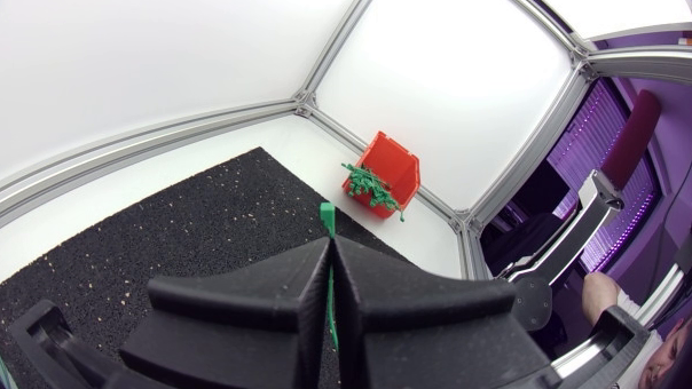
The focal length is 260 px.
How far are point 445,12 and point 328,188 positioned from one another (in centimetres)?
64.6

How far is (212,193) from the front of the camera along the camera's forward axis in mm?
361

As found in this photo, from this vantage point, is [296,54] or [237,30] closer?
[237,30]

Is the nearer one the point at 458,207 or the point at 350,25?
the point at 350,25

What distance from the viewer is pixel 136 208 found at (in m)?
0.256

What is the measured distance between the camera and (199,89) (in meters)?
0.411

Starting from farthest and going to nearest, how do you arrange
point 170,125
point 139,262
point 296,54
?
1. point 296,54
2. point 170,125
3. point 139,262

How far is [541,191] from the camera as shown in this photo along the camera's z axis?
1.577 meters

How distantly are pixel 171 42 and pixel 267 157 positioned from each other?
0.986 ft

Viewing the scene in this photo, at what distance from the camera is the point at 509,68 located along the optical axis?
62.5 cm

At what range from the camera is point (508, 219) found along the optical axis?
150.1 centimetres

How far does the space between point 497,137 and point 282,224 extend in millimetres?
711

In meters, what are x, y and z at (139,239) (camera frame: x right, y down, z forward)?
(-0.243, 0.060, 0.234)

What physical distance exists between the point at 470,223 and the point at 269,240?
0.697 m

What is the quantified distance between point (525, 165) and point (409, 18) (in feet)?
1.952

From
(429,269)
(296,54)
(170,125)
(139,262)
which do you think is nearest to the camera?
(139,262)

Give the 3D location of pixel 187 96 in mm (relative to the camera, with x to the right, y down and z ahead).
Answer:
(-295, -178, 393)

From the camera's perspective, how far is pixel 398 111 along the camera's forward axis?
0.787 meters

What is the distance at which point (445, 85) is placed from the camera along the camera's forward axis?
0.711 meters

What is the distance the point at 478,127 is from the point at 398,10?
0.449m

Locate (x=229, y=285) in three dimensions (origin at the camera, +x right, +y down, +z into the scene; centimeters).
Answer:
(-2.2, 1.8, 4.4)

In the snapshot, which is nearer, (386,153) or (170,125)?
(170,125)

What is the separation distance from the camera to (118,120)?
273 mm
